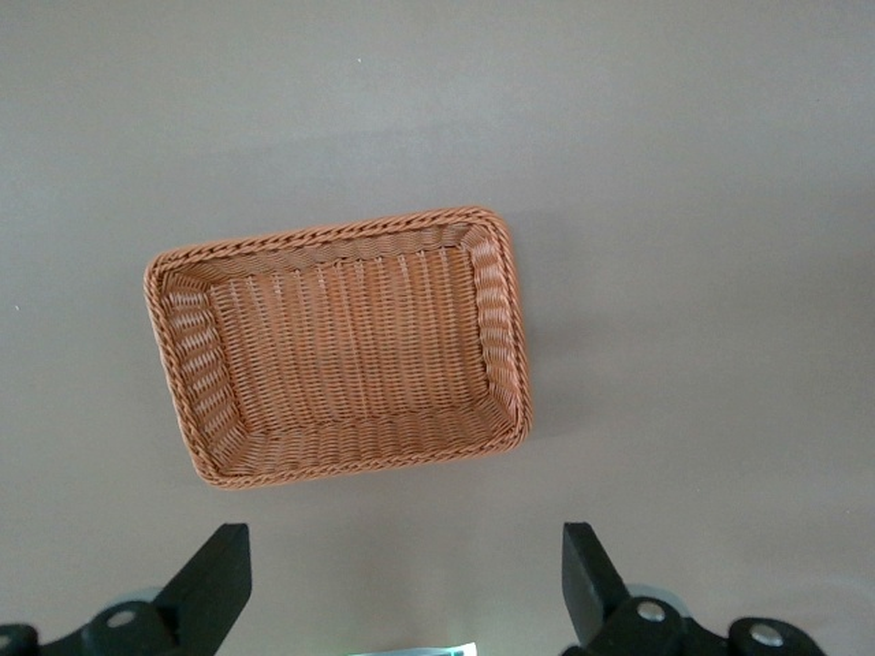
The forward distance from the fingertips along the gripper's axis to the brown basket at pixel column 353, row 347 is 403 mm.
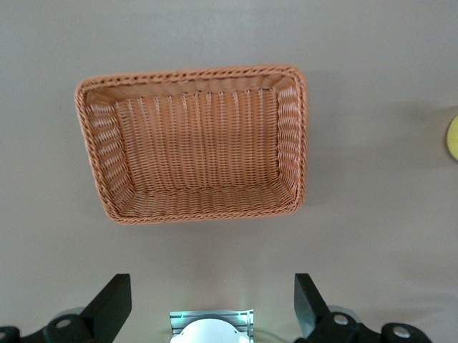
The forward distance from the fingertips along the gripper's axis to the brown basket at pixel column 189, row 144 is 335 mm.
